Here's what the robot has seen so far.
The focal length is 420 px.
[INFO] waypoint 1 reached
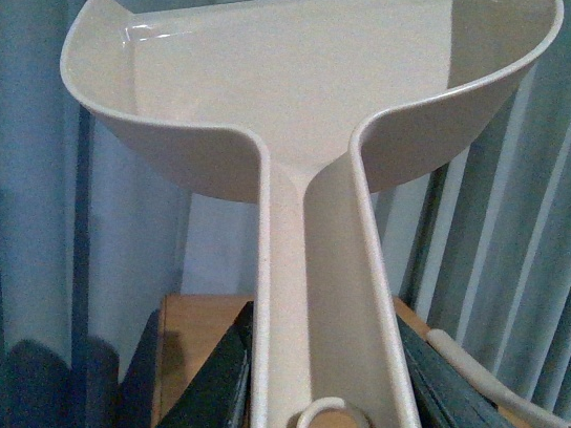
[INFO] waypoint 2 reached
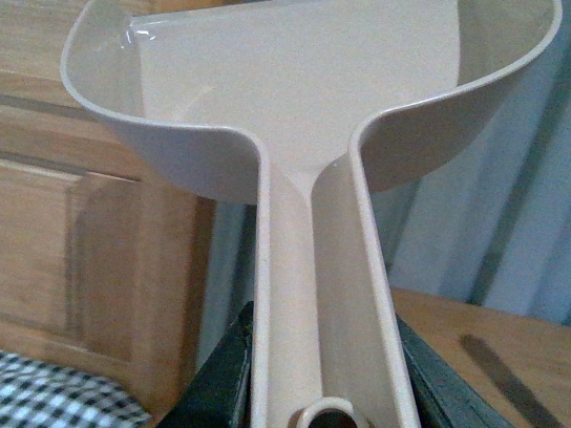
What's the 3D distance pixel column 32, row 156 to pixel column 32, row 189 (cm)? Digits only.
3.9

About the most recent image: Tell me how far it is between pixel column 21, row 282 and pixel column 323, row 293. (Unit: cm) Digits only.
49.3

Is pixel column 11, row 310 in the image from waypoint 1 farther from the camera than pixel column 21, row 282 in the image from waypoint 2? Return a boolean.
True

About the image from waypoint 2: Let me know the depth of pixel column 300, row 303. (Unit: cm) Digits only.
10.0

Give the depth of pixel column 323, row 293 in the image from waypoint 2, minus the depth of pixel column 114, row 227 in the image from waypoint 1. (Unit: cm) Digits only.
-53.4

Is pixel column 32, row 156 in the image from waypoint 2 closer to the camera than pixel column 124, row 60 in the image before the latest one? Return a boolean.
False

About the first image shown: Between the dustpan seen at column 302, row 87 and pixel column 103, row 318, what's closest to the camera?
dustpan seen at column 302, row 87

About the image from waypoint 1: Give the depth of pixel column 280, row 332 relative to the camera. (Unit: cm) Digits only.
8.6

